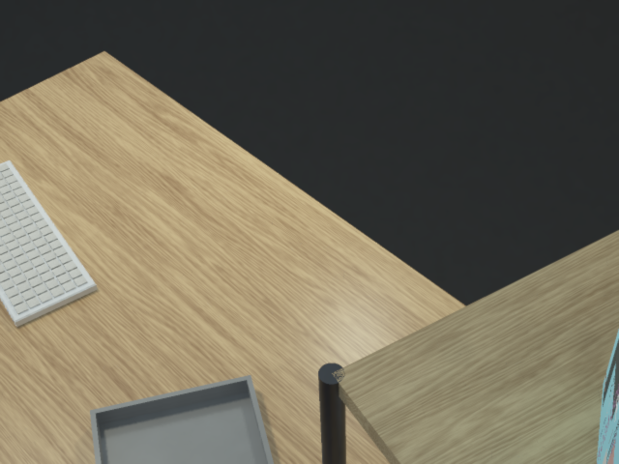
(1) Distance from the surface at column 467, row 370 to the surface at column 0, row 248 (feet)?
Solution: They're about 3.4 ft apart.
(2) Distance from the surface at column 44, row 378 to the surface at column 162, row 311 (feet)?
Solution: They're about 0.6 ft apart.
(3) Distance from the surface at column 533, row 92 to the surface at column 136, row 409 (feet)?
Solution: They're about 7.3 ft apart.
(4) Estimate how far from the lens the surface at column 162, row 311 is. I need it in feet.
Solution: Close to 4.8 ft.
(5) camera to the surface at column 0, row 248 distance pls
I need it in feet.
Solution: It's roughly 5.1 ft from the lens.
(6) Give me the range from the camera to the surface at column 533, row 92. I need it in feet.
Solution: Close to 10.6 ft.
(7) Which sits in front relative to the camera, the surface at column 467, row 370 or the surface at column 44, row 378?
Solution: The surface at column 467, row 370 is the nearer one.
